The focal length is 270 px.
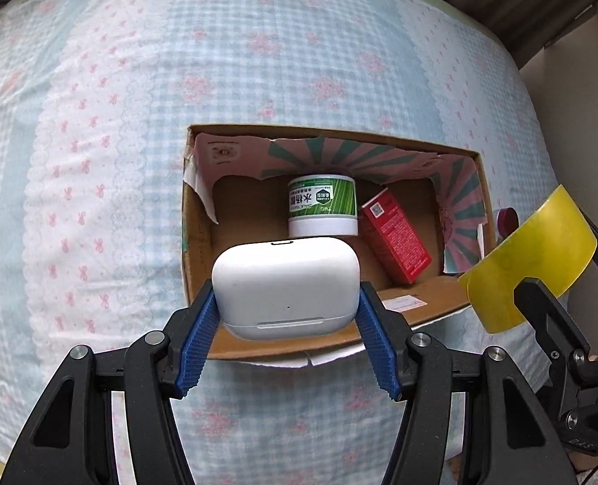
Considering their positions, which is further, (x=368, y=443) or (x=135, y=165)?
(x=368, y=443)

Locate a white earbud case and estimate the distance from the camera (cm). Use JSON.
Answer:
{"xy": [287, 289], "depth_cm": 9.2}

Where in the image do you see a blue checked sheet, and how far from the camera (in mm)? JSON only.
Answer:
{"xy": [111, 123], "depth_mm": 235}

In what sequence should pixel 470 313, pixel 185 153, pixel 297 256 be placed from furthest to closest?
pixel 470 313, pixel 185 153, pixel 297 256

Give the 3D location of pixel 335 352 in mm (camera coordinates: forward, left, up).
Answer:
(199, -28, -86)

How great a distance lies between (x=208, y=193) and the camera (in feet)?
0.76

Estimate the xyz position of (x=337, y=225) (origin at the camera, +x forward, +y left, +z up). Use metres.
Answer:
(0.238, -0.034, 0.015)

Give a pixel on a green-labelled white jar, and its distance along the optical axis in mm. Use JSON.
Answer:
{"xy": [321, 207], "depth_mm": 236}

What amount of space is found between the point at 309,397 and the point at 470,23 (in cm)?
96.3

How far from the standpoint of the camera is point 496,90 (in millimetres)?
458

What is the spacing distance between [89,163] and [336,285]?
0.29 meters

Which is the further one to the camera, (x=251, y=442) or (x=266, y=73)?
(x=266, y=73)

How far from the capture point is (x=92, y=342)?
0.688 ft

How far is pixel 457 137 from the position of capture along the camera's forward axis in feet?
1.23

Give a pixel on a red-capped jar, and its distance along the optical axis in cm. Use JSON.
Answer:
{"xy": [507, 218], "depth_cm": 34.7}

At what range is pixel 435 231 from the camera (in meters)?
0.33

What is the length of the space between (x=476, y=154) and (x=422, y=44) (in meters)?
0.32

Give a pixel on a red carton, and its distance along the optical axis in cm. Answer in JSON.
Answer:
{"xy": [396, 238], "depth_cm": 27.8}

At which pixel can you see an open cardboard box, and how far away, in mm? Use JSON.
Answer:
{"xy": [196, 229], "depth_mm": 195}

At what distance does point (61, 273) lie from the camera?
0.21 meters

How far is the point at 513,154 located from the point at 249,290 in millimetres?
628

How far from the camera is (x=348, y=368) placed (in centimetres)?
28.5

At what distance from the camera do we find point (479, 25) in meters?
0.49
